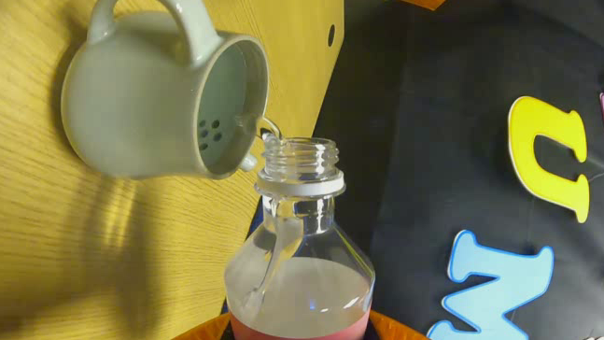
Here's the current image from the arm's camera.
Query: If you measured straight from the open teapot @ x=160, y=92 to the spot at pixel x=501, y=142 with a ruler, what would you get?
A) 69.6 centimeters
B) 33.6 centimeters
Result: A
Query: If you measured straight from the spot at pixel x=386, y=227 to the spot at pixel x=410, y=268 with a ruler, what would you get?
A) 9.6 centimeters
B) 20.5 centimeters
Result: A
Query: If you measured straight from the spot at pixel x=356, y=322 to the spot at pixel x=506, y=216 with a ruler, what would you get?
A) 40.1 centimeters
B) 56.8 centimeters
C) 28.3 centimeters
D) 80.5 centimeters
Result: B
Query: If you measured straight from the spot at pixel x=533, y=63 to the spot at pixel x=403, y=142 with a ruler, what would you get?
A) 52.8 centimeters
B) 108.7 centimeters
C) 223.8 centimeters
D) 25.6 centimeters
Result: A
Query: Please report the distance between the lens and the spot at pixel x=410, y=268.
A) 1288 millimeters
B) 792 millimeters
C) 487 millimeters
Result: C
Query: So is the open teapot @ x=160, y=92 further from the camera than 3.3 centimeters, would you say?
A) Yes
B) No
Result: A
